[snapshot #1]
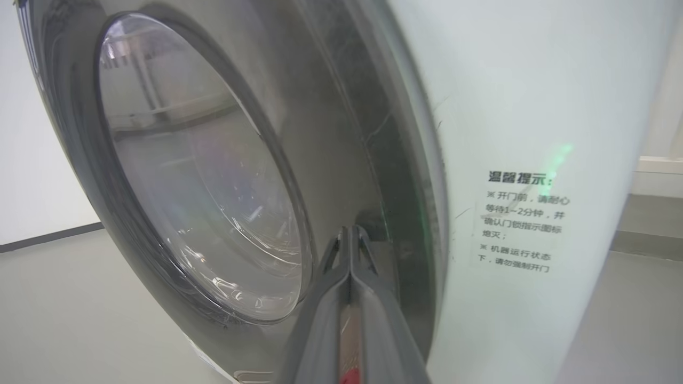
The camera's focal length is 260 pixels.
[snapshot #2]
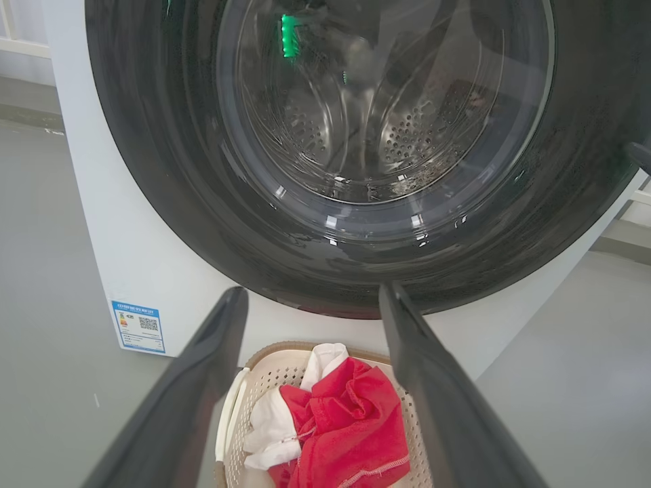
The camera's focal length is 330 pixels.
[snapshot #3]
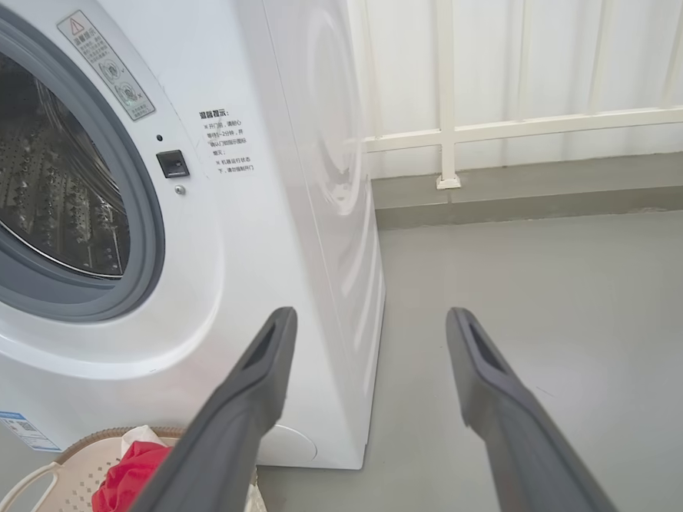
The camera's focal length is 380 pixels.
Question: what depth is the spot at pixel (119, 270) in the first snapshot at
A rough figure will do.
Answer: 112cm

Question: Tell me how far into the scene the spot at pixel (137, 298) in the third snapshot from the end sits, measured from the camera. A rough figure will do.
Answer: 94cm

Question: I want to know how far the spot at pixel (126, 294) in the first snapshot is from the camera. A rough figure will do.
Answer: 97cm

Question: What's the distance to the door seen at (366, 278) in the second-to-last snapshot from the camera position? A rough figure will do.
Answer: 40cm

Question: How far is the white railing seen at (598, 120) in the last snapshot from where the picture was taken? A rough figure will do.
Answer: 113cm

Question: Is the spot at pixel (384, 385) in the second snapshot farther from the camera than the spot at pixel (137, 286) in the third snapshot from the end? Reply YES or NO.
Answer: NO

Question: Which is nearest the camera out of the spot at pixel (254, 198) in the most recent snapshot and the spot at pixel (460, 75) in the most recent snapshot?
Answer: The spot at pixel (254, 198) in the most recent snapshot

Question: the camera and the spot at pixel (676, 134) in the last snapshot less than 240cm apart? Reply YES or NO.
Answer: YES

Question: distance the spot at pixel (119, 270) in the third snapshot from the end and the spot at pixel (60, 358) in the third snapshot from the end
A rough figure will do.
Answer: 44cm

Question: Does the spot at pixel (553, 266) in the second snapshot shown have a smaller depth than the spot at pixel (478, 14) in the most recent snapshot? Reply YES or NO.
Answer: YES

